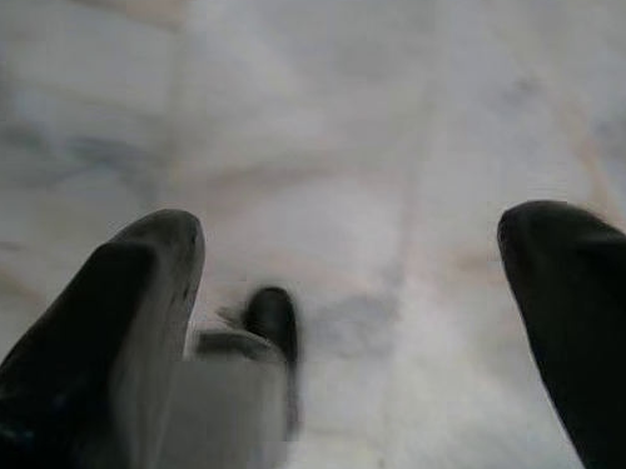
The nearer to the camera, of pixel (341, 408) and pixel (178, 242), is pixel (178, 242).
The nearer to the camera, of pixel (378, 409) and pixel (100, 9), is pixel (378, 409).
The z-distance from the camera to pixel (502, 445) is six hundred twenty-four millimetres.
